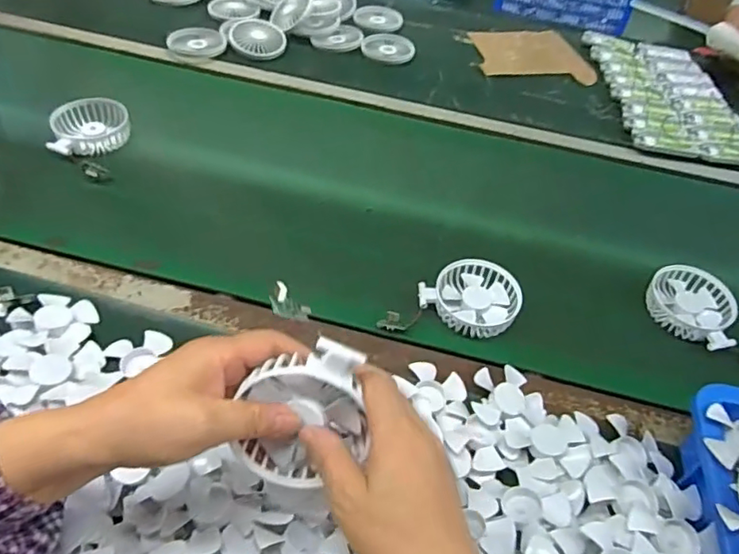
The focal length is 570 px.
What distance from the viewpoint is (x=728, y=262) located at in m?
0.687

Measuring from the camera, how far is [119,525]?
0.428 meters

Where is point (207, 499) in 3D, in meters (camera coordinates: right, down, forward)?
(-0.115, 0.159, 0.413)

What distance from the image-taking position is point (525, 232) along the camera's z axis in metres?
0.708

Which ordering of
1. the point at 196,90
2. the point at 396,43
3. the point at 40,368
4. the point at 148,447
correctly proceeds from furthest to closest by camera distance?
the point at 396,43 > the point at 196,90 > the point at 40,368 > the point at 148,447

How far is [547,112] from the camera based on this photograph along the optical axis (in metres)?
0.900

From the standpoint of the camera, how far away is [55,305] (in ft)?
1.836

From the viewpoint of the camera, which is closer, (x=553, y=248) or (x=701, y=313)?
(x=701, y=313)

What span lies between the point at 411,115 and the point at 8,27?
27.31 inches

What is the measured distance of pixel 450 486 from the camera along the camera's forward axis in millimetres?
298

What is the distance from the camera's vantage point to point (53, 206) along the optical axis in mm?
684

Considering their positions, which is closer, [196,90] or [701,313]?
[701,313]

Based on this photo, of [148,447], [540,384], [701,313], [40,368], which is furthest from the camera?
[701,313]

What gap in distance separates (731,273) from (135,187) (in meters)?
0.741

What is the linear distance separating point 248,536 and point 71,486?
129 mm

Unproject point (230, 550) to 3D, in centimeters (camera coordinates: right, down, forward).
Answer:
(-9.7, 19.2, 40.3)

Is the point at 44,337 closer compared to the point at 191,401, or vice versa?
the point at 191,401

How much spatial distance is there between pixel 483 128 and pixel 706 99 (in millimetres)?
423

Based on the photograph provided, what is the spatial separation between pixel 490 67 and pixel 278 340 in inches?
31.60

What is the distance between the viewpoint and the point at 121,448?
30.9 cm

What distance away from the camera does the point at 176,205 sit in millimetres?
705

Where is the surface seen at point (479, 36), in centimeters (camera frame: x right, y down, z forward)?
(20.8, -45.4, 107.0)

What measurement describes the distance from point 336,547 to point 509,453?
0.176m
